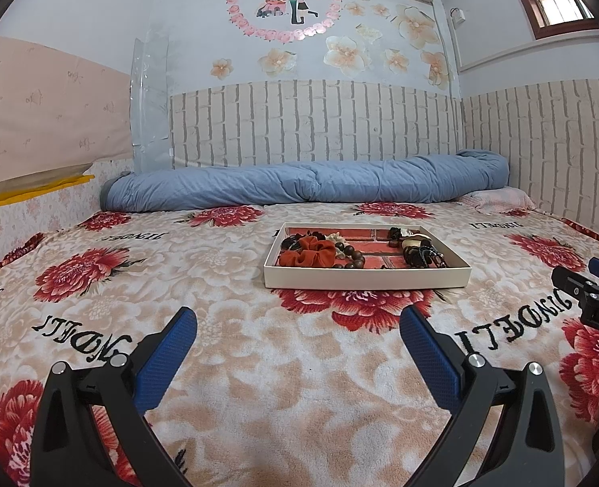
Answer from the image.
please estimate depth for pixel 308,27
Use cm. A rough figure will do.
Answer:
Approximately 103 cm
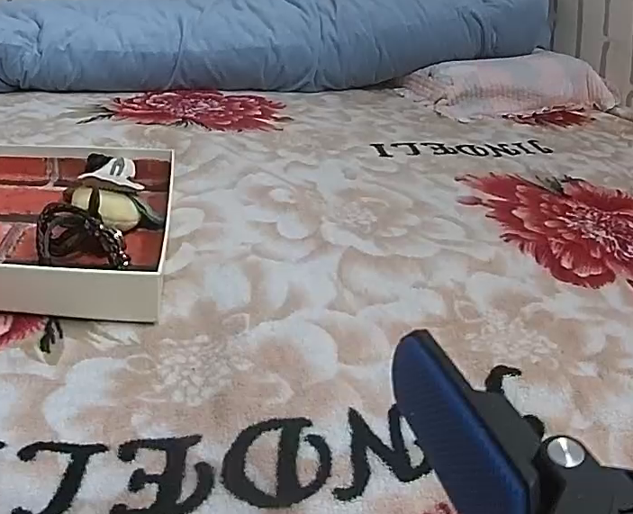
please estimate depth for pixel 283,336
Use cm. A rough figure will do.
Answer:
Approximately 31 cm
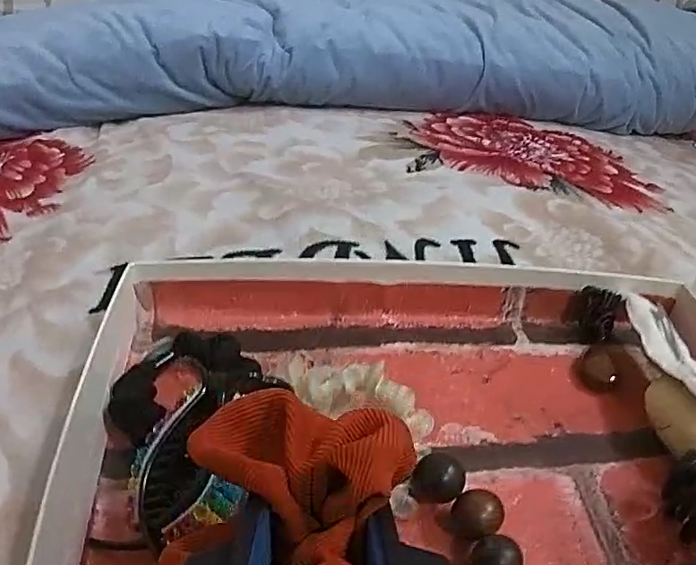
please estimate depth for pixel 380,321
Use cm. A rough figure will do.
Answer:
Approximately 29 cm
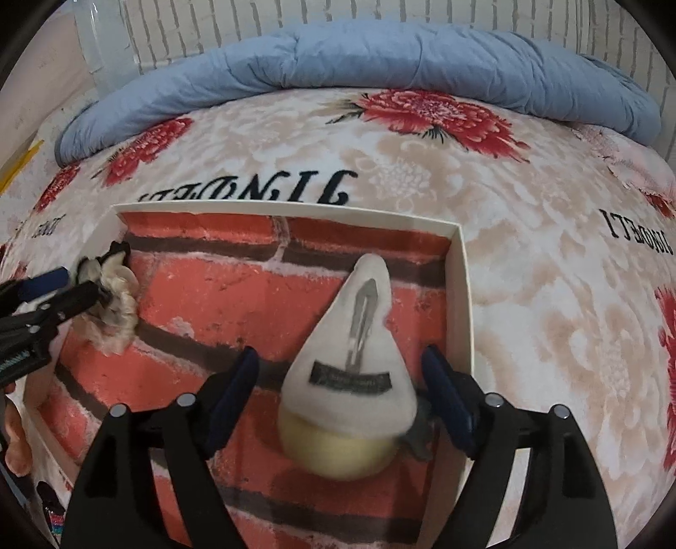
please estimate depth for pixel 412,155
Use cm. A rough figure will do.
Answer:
Approximately 24 cm
